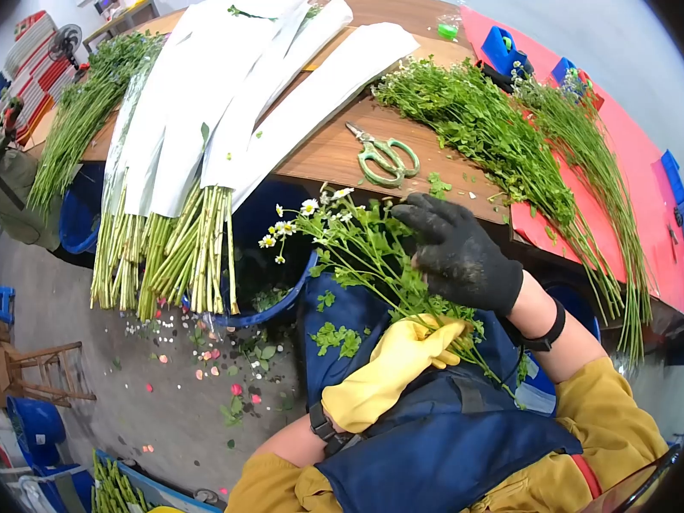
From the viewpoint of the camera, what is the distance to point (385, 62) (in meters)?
0.438

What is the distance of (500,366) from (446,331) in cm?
23.6

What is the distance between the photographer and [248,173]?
15.07 inches

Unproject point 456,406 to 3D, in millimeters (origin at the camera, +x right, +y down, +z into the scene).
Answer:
(141, 182, 259)

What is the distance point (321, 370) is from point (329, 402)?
0.543 feet

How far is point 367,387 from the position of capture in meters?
0.278

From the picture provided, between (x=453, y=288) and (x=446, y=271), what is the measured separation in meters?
0.023

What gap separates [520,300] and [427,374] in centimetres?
19.3

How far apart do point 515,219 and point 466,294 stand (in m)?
0.242

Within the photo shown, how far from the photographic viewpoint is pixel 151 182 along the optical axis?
36.4 centimetres

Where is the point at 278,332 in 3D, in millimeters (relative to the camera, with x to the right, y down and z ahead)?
(-266, 319, 1049)

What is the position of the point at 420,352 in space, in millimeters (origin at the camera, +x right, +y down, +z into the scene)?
(95, 115, 290)

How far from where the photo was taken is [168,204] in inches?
13.06

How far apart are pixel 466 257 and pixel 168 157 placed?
0.436 m

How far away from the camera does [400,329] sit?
1.022 feet

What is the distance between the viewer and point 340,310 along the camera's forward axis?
1.685 feet

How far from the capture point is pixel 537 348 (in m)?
0.236

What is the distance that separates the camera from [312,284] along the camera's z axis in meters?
0.566
